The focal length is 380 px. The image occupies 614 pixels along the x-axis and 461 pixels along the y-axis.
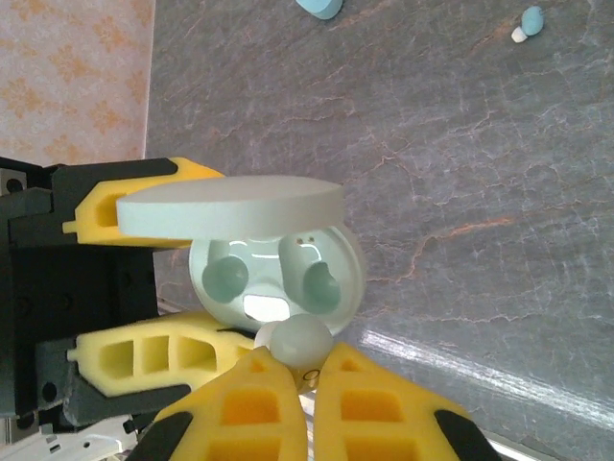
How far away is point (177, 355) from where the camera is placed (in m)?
0.114

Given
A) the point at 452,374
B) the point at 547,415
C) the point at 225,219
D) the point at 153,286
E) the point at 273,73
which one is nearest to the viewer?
the point at 225,219

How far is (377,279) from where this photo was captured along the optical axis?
0.398 m

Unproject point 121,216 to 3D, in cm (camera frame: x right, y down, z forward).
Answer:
(-4.5, -0.3, 8.9)

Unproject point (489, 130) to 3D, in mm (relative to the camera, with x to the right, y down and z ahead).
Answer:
(160, -87, 334)

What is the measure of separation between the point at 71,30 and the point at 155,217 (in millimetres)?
711

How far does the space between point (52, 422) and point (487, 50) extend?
0.396 metres

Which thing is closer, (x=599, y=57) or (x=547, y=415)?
(x=599, y=57)

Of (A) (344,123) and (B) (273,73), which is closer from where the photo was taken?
(A) (344,123)

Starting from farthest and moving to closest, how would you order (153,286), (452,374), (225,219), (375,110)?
(375,110) → (452,374) → (153,286) → (225,219)

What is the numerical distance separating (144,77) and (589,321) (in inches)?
30.49

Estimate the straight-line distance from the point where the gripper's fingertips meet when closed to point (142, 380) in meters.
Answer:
0.056

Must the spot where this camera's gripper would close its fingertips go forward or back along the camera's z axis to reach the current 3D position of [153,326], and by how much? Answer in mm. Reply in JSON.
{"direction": "forward", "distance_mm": 22}

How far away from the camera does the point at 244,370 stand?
0.079 meters

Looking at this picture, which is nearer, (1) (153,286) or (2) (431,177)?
(1) (153,286)

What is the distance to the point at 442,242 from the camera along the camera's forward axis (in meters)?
0.359

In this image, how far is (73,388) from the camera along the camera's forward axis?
0.112m

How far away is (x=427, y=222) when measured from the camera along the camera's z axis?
14.43 inches

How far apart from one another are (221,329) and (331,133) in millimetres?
345

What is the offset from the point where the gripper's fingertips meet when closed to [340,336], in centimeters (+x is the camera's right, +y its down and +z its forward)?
(3.3, 8.8, 33.1)

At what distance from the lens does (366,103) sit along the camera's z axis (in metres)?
0.403

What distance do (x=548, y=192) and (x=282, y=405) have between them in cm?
32.1

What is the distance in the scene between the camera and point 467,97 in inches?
13.55

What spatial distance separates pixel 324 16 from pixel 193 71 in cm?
24.7

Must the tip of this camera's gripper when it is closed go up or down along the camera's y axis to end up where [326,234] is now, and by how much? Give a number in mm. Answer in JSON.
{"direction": "up", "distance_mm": 33}

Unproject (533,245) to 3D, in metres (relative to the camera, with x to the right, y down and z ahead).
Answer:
(0.189, 0.015, 0.315)

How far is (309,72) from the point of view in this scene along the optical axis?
44.6 cm
